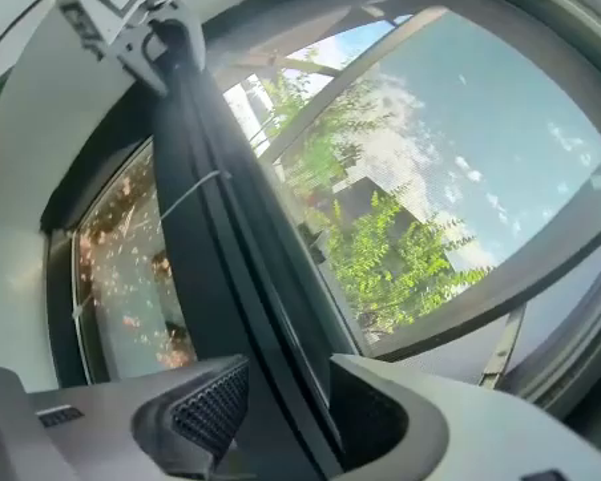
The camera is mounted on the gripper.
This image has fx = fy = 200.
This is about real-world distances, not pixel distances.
From point (193, 340) to point (317, 285) it is 5.1 inches.
The camera is separated from point (217, 270) by 6.6 inches.
The vector from point (204, 194) to point (277, 364) has a length of 6.6 inches.
In the depth comparison of point (277, 364) and point (204, 194), the closer one is point (277, 364).
Point (233, 328) and point (217, 270) sit about 2.1 inches from each other.
